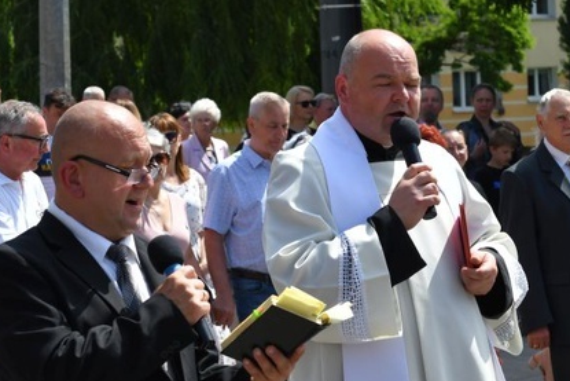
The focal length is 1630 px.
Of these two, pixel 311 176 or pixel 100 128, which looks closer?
pixel 100 128

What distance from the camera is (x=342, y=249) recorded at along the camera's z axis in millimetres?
4657

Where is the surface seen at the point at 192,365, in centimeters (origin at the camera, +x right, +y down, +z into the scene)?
(-21, 40, 379)

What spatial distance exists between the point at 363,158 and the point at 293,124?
7927 millimetres

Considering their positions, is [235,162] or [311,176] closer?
[311,176]

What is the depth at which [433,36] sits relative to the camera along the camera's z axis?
132ft

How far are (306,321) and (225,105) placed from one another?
19596 millimetres

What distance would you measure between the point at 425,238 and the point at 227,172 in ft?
13.5

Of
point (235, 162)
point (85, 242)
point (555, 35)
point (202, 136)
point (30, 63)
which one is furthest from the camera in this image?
point (555, 35)

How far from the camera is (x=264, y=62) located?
76.0 ft

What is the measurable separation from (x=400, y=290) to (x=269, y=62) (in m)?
18.6

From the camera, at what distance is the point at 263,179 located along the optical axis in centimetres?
893

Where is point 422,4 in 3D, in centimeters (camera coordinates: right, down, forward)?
(242, -327, 2859)

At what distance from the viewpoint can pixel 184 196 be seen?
9.53 meters

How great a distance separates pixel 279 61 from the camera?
23.4 m

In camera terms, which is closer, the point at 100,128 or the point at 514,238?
the point at 100,128

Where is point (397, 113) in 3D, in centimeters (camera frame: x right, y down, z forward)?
(34, -24, 497)

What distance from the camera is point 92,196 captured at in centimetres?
365

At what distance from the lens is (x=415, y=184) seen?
14.7ft

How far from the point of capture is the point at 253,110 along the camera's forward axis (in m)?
9.02

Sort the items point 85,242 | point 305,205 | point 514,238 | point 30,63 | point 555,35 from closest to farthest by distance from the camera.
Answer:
point 85,242
point 305,205
point 514,238
point 30,63
point 555,35

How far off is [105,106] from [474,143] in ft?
33.6

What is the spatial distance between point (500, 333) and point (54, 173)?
1888 millimetres
